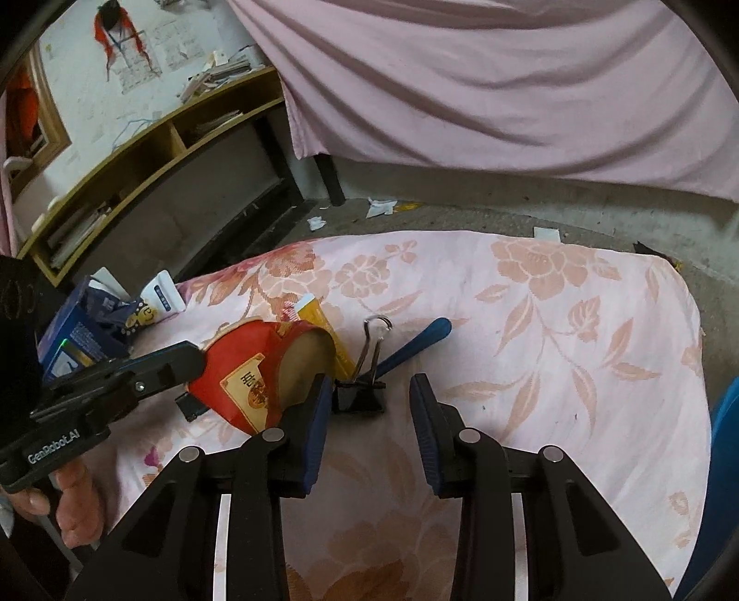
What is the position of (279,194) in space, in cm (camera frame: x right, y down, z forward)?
(-42.8, -56.2, 127.9)

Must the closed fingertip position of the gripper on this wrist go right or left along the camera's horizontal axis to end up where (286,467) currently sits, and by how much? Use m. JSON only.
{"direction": "left", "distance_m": 0.023}

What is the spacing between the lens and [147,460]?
0.114m

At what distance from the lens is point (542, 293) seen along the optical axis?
0.123 m

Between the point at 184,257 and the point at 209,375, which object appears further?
the point at 184,257

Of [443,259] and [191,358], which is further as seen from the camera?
[443,259]

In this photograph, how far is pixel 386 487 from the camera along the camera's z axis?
0.099 m

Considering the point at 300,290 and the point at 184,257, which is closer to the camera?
the point at 300,290

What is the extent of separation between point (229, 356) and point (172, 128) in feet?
2.654

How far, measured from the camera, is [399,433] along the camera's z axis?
11.5 cm

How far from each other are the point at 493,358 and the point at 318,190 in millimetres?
1345

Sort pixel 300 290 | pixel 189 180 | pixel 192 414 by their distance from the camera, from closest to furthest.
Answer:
pixel 192 414, pixel 300 290, pixel 189 180

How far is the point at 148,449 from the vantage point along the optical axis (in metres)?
0.119

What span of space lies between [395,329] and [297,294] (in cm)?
7.2

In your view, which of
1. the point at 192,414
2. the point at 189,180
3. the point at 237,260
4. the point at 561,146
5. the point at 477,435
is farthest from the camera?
the point at 237,260

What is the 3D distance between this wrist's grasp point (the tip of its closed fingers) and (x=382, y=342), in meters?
0.025

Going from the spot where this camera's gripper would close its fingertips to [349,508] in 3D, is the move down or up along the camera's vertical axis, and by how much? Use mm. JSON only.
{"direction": "down", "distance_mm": 45}

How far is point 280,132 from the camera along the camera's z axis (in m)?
1.087

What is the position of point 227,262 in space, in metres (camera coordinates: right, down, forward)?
(-0.609, -0.201, 1.130)

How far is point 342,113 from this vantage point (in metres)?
0.768

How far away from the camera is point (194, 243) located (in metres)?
1.019

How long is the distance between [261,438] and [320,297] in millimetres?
109

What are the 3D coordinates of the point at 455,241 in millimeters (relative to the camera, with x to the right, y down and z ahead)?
(55, -41, 166)

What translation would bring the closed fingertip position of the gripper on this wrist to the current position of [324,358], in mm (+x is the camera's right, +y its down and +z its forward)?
(-21, -13, 2)

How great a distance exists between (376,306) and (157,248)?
111.2cm

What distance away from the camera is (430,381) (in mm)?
126

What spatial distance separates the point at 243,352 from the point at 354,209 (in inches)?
45.04
